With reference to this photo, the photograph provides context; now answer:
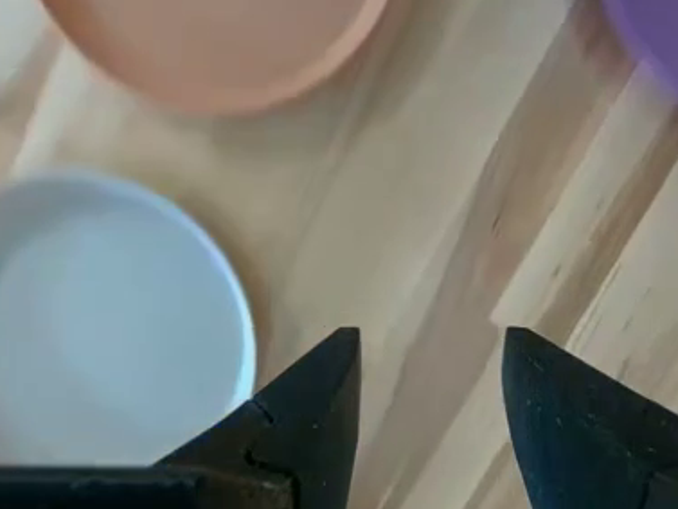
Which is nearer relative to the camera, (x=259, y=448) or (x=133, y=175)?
(x=259, y=448)

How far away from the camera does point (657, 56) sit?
0.847 feet

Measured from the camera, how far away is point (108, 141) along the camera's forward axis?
0.320 meters

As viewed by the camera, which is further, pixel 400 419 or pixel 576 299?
pixel 400 419

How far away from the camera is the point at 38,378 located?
1.143 ft

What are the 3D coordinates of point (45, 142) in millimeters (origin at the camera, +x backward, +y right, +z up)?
(-324, -156, 60)

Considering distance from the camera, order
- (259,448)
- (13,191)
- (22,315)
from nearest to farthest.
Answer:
(259,448) → (13,191) → (22,315)

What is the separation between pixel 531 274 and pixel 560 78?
10.3 centimetres

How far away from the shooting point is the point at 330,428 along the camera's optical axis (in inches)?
2.84

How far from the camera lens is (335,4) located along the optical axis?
0.967 ft

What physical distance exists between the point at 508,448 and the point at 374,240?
0.143 meters

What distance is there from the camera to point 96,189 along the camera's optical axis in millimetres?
316

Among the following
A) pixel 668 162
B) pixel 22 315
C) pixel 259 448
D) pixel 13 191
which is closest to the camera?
pixel 259 448

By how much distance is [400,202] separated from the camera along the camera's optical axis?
309 mm

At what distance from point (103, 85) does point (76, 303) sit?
12.1cm

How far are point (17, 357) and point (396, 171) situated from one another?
241mm

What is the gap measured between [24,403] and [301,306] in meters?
0.171

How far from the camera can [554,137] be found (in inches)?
11.60

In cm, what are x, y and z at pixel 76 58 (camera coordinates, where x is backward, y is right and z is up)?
(-31.4, -13.6, 10.2)

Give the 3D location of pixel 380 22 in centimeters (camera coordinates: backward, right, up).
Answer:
(-29.5, 2.2, 11.8)

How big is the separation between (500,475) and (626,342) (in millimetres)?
105

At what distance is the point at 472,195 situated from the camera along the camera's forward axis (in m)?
0.305

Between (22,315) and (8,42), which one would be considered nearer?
(8,42)
